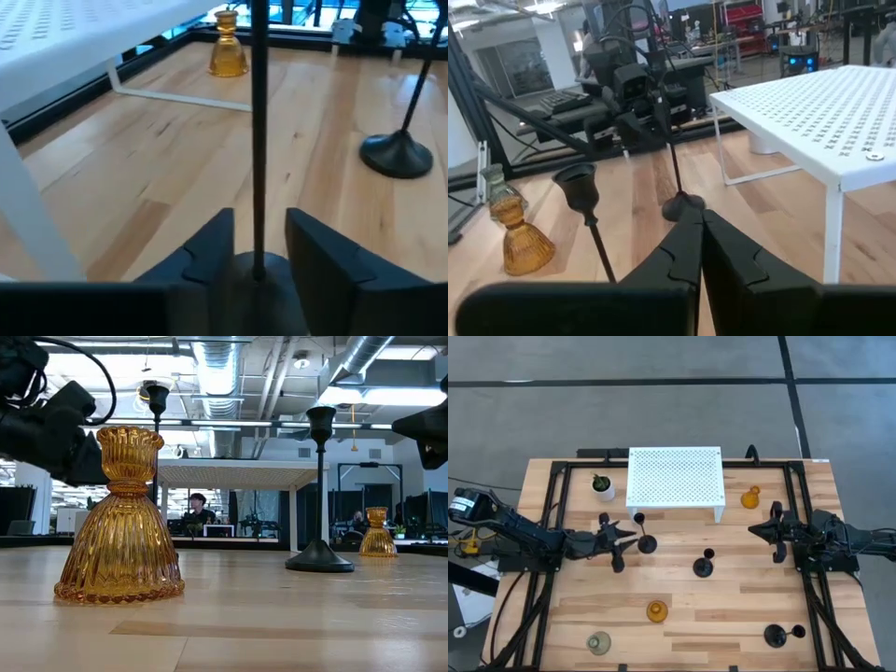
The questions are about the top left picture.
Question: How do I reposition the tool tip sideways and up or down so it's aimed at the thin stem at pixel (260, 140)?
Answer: Left by 0.0 cm, then up by 2.6 cm.

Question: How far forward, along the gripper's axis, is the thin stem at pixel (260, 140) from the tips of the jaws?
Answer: 2.1 cm.

